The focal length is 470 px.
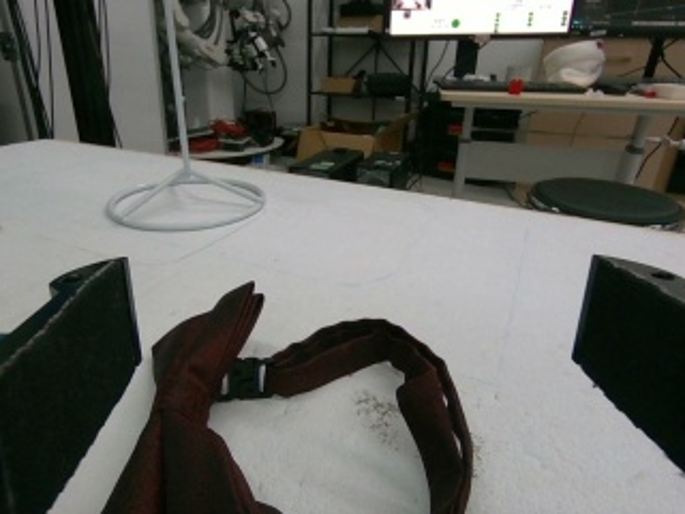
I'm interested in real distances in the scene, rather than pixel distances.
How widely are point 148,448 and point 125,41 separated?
2350 mm

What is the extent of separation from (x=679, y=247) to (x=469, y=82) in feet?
4.30

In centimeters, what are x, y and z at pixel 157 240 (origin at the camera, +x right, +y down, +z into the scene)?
(-13.5, -1.2, 32.9)

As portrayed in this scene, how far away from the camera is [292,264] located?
1.001ft

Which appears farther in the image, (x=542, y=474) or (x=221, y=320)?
(x=221, y=320)

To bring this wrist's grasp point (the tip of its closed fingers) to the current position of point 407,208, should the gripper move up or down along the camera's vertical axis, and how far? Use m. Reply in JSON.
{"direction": "up", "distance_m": 0.049}

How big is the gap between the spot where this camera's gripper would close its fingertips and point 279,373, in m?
0.09

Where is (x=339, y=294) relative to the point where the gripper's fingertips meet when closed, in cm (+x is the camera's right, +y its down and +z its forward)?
(-0.2, 1.5, 15.8)

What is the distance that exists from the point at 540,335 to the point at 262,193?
0.27m

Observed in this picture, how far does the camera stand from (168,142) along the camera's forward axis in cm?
260.4

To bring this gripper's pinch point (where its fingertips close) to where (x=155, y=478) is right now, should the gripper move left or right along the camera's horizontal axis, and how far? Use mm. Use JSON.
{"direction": "left", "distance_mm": 54}

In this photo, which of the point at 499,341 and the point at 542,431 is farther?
the point at 499,341

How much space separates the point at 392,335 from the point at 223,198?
0.870 feet

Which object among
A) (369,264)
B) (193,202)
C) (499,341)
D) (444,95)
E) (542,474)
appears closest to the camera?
(542,474)

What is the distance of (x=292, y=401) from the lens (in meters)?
0.19

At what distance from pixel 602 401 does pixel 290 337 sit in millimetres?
138

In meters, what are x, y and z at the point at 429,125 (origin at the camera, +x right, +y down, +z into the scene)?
(0.498, -0.765, 2.745)

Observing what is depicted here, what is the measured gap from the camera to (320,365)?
0.648 ft

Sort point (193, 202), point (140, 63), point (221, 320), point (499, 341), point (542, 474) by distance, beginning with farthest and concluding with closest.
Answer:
point (140, 63) > point (193, 202) > point (499, 341) > point (221, 320) > point (542, 474)

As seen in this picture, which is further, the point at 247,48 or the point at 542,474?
the point at 247,48

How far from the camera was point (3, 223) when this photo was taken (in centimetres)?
34.9

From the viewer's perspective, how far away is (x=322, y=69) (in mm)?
3093

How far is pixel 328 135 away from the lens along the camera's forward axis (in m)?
2.59

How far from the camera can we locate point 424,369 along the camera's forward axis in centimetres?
17.7

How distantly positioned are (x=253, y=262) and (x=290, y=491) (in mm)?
175

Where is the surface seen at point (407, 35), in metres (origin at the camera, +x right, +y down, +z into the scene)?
(0.235, -0.806, 1.708)

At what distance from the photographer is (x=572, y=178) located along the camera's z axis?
1.23m
